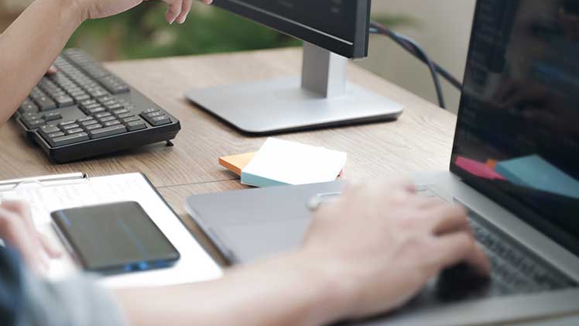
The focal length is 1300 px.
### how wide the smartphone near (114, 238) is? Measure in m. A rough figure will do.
My estimate is 0.06 m.

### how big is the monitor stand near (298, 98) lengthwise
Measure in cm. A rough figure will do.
Best guess, 25 cm.

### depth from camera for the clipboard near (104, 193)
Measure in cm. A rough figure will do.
Somewhere near 120 cm.

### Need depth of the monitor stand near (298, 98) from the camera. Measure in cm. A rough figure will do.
About 153 cm from the camera.

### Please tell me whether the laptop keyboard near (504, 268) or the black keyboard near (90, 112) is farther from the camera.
Looks like the black keyboard.

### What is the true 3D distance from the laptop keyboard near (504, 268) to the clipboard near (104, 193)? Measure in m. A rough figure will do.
Straight line: 0.37 m.

